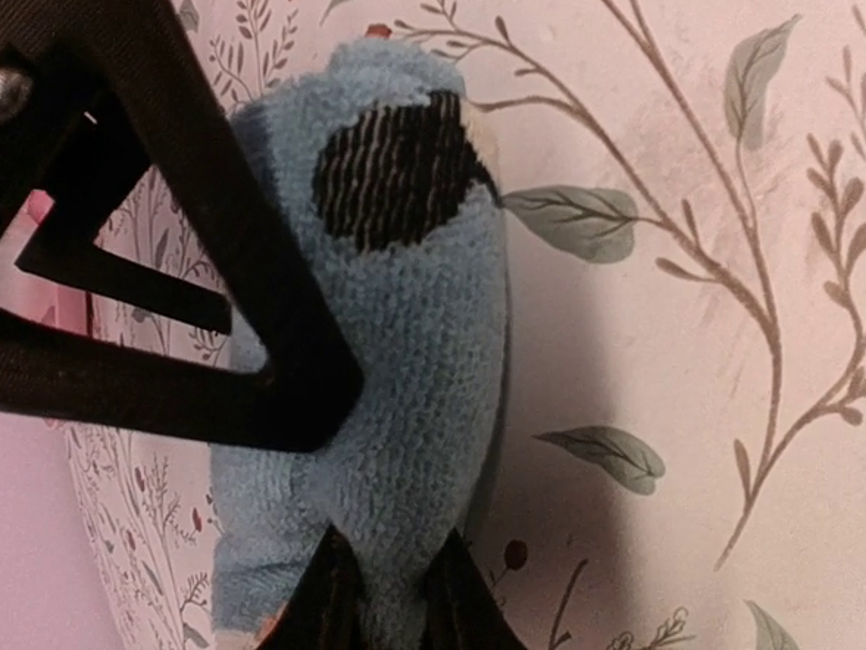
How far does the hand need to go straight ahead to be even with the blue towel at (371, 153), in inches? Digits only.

0.7

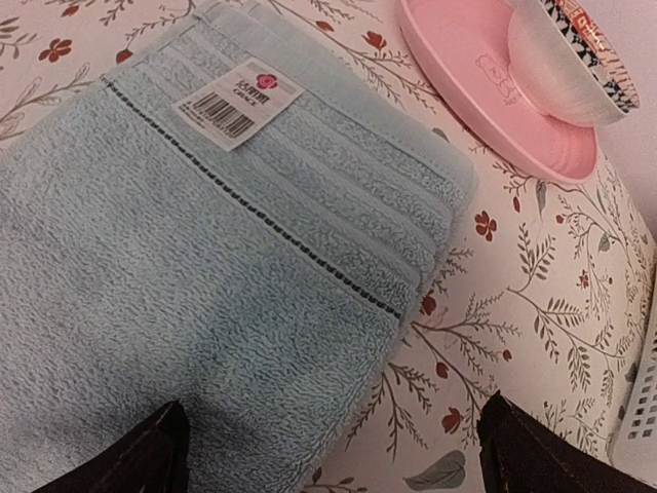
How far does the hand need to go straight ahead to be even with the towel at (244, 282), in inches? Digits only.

1.3

